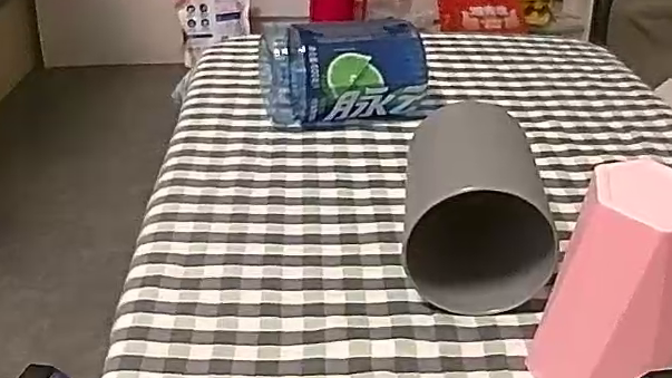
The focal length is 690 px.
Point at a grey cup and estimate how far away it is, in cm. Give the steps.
Location: (483, 251)
Opposite edges: (480, 103), (480, 315)
Size in pixels = 315 - 103 = 212 px
Actual size ≈ 11.1 cm
Distance from the camera = focal length * actual size / size in pixels = 690 * 11.1 / 212 = 36.1 cm
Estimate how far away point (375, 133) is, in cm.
48.4
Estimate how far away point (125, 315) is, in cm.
31.4
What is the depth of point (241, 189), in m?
0.415
